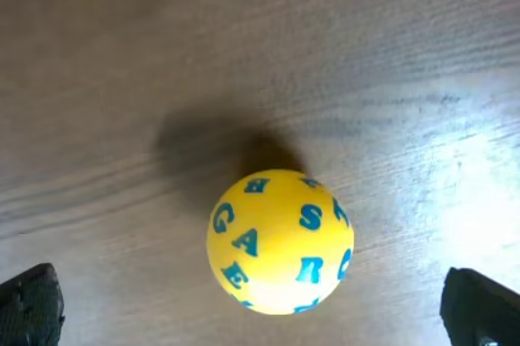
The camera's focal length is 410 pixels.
<question>How wide is the yellow ball at x=278, y=228, for grasping purposes (centimeters)? Round it.</question>
<answer>6 cm.</answer>
<question>What depth would a depth sensor at the camera report for the yellow ball at x=278, y=228 (centimeters)? Round it.</question>
<answer>16 cm.</answer>
